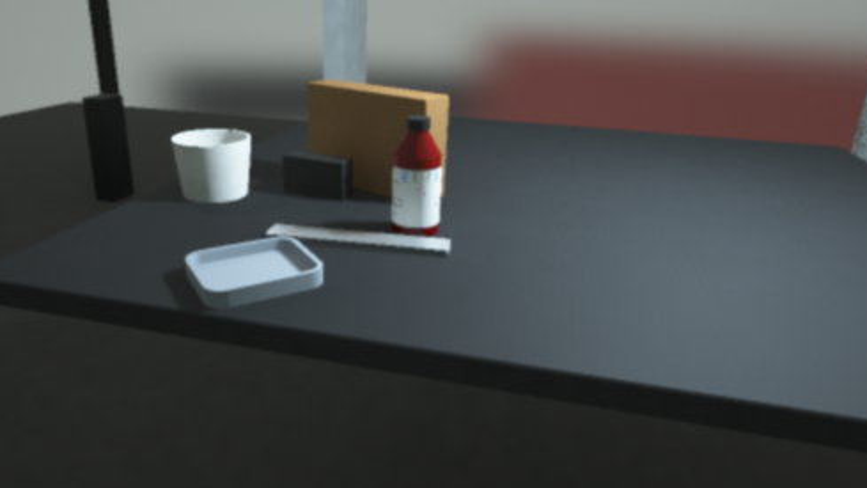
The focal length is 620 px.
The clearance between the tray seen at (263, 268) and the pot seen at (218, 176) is 206 mm.
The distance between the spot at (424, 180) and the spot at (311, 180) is 232 mm.
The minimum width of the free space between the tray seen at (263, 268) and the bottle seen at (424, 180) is 136 mm.
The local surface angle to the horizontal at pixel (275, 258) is 2°.
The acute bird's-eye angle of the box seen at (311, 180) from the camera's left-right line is 20°.
